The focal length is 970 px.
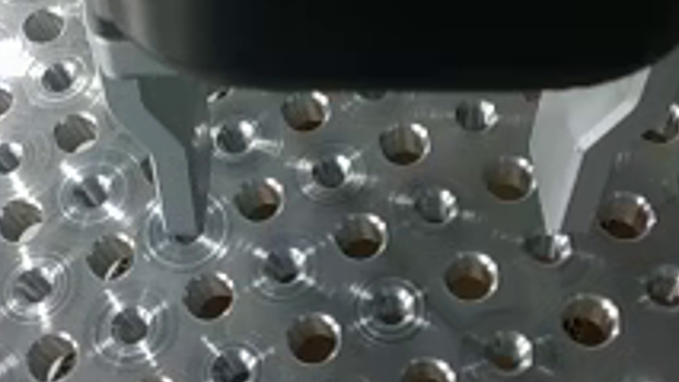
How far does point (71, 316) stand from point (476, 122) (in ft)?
0.27

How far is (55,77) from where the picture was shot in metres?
0.20

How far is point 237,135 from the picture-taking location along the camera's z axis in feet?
0.60

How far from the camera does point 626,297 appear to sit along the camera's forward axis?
0.16 metres

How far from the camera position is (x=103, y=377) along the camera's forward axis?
16.5 cm

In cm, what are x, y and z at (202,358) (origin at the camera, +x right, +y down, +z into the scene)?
(-2.3, 2.8, 16.5)

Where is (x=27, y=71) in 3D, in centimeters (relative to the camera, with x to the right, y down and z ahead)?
(-6.4, -2.4, 19.6)

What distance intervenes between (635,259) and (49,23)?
0.411 ft

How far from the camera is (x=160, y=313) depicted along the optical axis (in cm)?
16.9

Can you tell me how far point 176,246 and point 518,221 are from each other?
6.1cm

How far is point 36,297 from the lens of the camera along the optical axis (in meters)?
0.17

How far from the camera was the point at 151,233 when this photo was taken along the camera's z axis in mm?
176

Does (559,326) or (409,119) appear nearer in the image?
(559,326)

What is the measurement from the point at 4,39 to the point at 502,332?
118 mm

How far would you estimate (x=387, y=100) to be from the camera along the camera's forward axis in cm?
18.4

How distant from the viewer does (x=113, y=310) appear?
17.0 cm

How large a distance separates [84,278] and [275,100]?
0.05 meters

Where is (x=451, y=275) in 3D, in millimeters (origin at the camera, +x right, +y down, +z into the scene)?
(19, 15, 168)

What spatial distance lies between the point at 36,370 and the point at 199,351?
0.03 m
